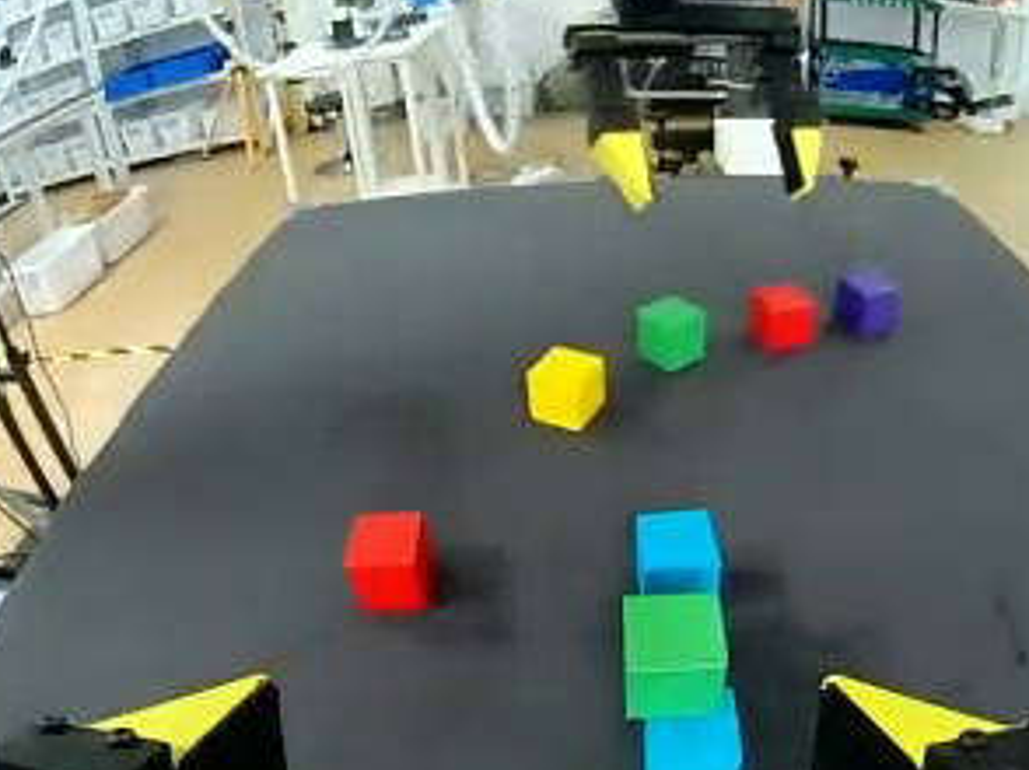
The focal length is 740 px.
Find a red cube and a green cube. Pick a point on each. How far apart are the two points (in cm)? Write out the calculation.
Red cube: pixel (393, 558), depth ≈ 28.8 cm
Green cube: pixel (673, 631), depth ≈ 21.8 cm
Offset in the image plane ≈ 10.3 cm
Depth offset = 28.8 − 21.8 = 7.0 cm
Straight-line distance = √(offset in the image plane² + depth offset²) = √(10.3² + 7.0²) = 12.5 cm
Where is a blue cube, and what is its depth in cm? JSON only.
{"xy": [680, 561], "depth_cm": 27.9}
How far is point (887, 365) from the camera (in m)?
0.428
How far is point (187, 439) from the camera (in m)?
0.411
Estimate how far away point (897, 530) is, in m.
0.322
